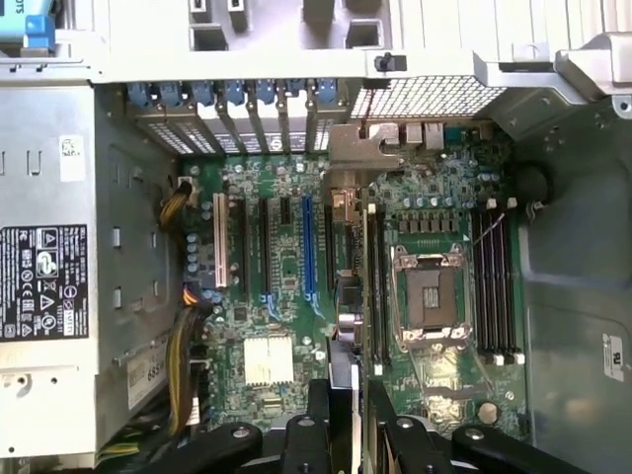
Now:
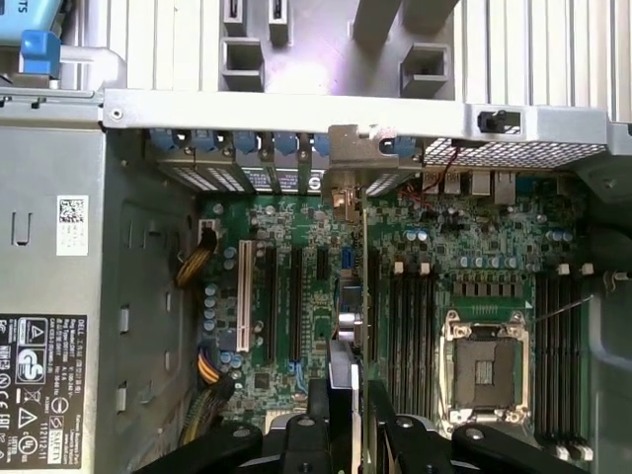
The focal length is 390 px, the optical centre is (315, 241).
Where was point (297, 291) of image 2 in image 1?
[266, 235]
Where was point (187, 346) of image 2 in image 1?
[173, 283]
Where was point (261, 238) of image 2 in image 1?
[232, 192]
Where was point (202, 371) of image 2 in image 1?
[186, 300]
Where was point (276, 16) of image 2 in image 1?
[234, 4]
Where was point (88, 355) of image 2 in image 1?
[89, 254]
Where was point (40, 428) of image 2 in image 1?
[57, 309]
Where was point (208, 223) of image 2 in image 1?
[186, 179]
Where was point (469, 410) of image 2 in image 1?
[420, 330]
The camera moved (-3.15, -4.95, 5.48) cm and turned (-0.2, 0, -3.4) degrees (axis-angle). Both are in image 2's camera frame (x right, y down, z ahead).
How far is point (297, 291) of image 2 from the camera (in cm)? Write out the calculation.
Same point in image 1: (266, 235)
Lens distortion: small
With the camera's turn undone = (266, 235) rotated by (0.2, 0, 3.4) degrees = (266, 231)
Parallax in y = 231 - 291 = -60 px
Pixels from centre = 231 - 241 = -10 px
Depth = (focal length * move down - pixels from centre * move ahead) / parallax = (390 * (-4.95) - (-10) * 5.48) / (-60) = (-1930.5 - (-54.8)) / (-60) = -1875.7 / (-60) = 31.3 cm
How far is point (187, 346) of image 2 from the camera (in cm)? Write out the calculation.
Same point in image 1: (173, 283)
Lens distortion: small
With the camera's turn undone = (173, 283) rotated by (0.2, 0, 3.4) degrees = (171, 273)
Parallax in y = 273 - 346 = -73 px
Pixels from centre = 273 - 241 = 32 px
Depth = (focal length * move down - pixels from centre * move ahead) / parallax = (390 * (-4.95) - 32 * 5.48) / (-73) = (-1930.5 - 175.36) / (-73) = -2105.86 / (-73) = 28.8 cm
